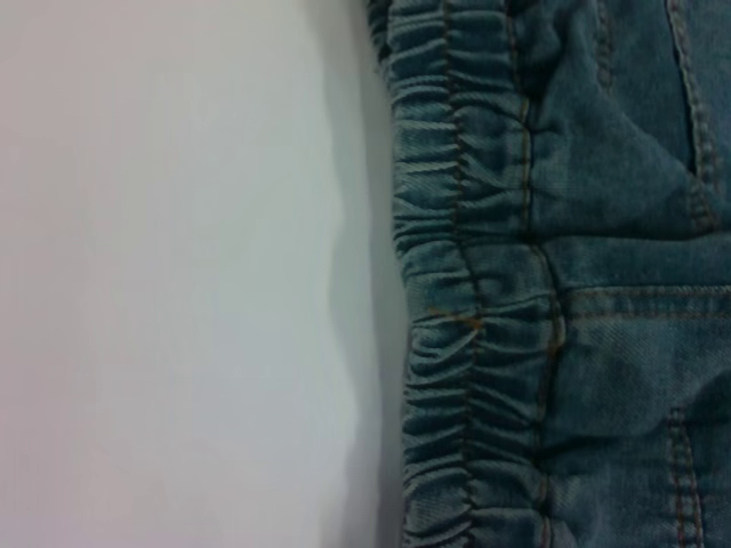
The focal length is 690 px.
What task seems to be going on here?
A denim garment laid on a flat surface seems to be getting handled, perhaps for folding.
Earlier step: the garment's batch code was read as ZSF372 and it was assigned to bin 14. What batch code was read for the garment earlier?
ZSF372
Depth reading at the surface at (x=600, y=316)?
204 millimetres
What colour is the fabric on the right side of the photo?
Blue
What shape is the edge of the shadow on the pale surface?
It is an uneven, wavy line running up and down the photo.
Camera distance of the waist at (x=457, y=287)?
198 millimetres
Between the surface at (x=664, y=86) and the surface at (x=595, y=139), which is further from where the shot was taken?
the surface at (x=664, y=86)
